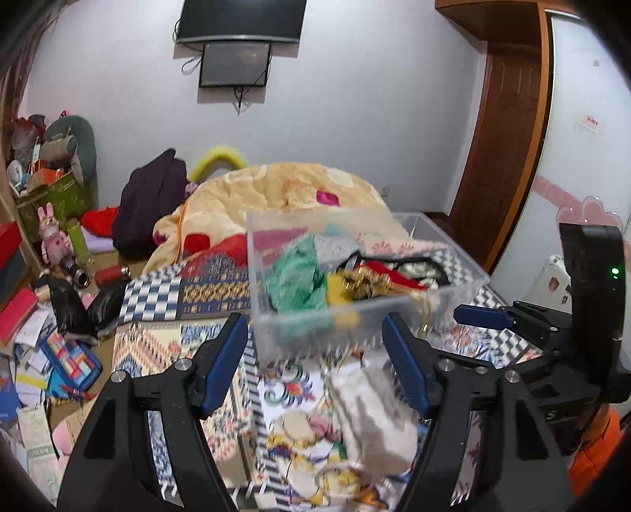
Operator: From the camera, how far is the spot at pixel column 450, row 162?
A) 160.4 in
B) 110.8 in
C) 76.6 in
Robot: C
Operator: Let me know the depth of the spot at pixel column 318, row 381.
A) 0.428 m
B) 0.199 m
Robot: B
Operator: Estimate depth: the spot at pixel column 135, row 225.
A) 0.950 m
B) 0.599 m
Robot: B
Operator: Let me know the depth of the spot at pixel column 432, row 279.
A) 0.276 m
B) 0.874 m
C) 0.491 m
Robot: A
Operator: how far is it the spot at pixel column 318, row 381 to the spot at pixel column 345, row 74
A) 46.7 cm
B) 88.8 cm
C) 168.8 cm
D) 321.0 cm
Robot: C
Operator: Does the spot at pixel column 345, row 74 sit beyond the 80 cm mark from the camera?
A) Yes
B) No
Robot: A
